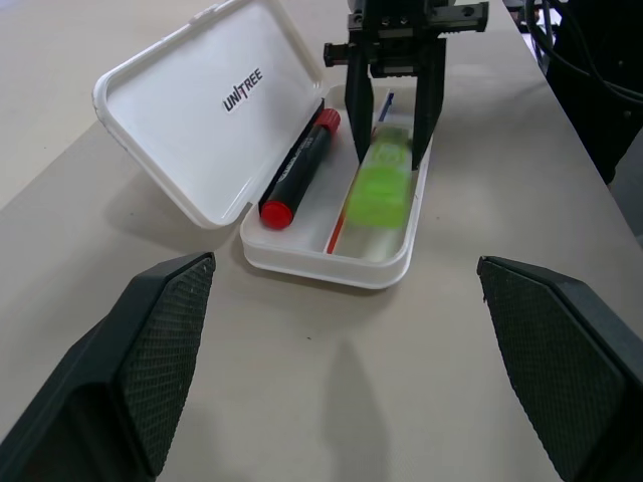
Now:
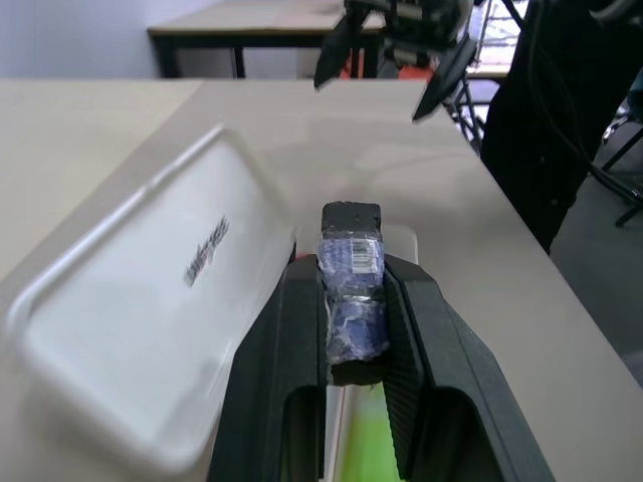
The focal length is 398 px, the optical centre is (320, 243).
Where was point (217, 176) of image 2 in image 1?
[253, 30]
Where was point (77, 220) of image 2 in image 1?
hidden
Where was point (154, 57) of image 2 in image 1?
out of view
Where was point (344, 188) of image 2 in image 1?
hidden
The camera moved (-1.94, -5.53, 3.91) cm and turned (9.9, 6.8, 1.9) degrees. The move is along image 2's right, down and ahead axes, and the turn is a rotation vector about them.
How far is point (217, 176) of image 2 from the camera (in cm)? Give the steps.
Match in image 1: (253, 30)
Lens distortion: small
With the camera's turn undone = (253, 30) rotated by (-9.9, -6.8, -1.9) degrees = (204, 110)
Parallax in y = 110 - 176 = -66 px
Pixels from centre = 110 - 243 = -133 px
Depth = (focal length × move down - pixels from centre × move ahead) / parallax = (398 × (-5.53) - (-133) × 3.91) / (-66) = (-2200.94 - (-520.03)) / (-66) = -1680.91 / (-66) = 25.5 cm
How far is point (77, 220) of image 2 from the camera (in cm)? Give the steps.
Match in image 1: hidden, so can't triangulate
Depth by eye ≈ 32.9 cm
